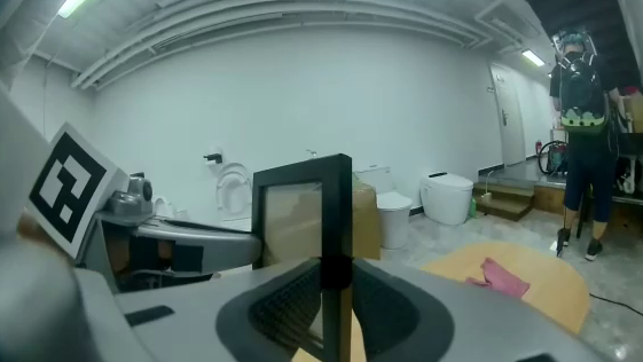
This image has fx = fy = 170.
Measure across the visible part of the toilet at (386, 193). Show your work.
Real span ≈ 77.4 cm
Edge pixels: (376, 165), (404, 243)
Span in pixels = sqrt((404 - 376)^2 + (243 - 165)^2) = 83 px
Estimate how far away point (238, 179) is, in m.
1.406
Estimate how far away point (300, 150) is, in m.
1.682
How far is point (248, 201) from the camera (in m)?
1.391
